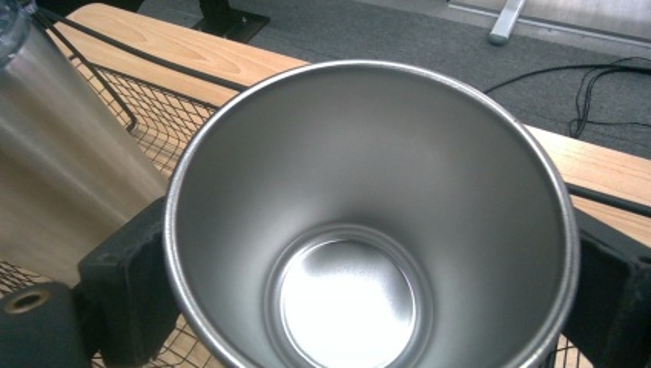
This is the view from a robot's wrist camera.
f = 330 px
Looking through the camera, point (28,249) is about 16.1 cm away.
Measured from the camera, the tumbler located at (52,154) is 13.4 cm away.
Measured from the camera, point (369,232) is 11.3 cm away.
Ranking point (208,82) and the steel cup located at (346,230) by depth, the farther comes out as point (208,82).
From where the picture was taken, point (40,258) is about 16.7 cm away.
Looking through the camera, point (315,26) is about 145.2 cm away.
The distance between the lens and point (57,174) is 13.9 cm.
